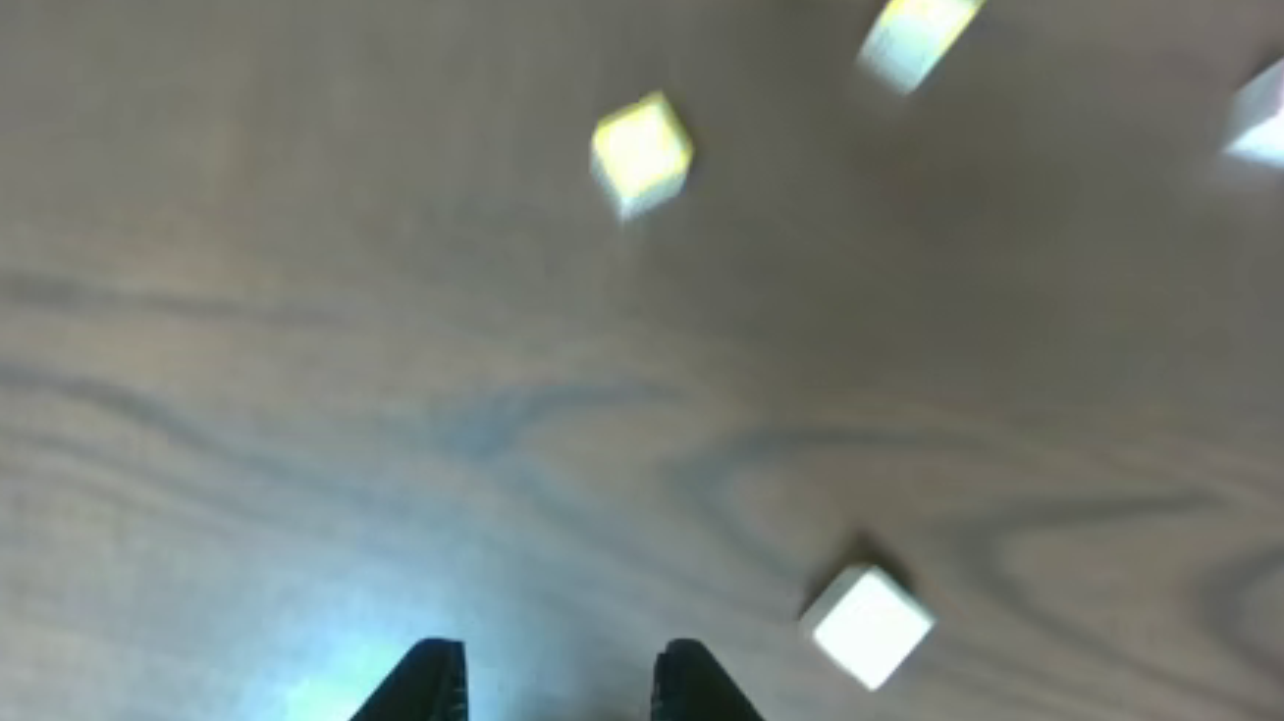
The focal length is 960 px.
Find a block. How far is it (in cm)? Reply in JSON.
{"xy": [870, 625], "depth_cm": 34.4}
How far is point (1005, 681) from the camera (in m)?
0.367
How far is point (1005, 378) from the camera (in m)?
0.388
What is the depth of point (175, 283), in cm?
40.5
